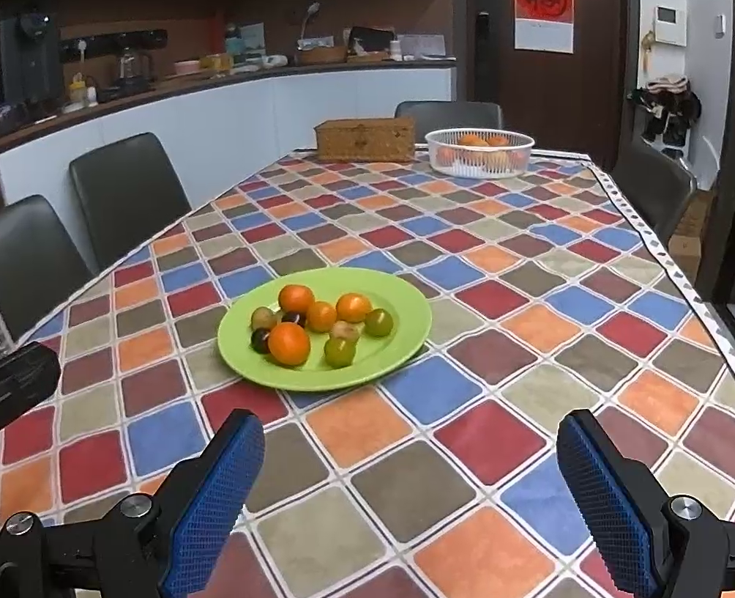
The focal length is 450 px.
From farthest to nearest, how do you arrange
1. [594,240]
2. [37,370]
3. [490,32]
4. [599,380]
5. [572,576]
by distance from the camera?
[490,32] > [594,240] > [599,380] > [572,576] > [37,370]

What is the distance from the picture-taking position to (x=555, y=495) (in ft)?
0.907

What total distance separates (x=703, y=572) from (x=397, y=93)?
86.65 inches

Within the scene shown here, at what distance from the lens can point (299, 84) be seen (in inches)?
81.31

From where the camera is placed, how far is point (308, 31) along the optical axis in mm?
2151

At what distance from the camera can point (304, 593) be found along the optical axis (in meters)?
0.231

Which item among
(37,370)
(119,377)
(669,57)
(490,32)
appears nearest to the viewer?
(37,370)

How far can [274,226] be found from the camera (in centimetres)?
76.4

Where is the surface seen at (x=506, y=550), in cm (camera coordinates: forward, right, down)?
(24.5, 8.5, 16.1)

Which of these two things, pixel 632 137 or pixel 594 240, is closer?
pixel 594 240

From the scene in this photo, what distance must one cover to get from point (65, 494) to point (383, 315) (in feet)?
1.131

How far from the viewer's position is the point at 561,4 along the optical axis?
1.912m

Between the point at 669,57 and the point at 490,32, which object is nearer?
the point at 669,57

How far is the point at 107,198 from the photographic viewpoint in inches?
42.85

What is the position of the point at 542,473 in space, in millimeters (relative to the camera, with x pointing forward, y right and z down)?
(295, 125, 128)

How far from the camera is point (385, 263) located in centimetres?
60.3

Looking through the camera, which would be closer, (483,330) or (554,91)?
(483,330)

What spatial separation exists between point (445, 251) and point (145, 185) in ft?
3.320

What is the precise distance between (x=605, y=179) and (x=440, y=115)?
2.176 ft

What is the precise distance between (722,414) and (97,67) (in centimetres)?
207.8

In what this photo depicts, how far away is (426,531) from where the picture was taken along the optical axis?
26.5 cm

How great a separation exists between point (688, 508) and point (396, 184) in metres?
0.908

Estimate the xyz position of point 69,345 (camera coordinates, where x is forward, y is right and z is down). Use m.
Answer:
(0.476, -0.375, 0.060)
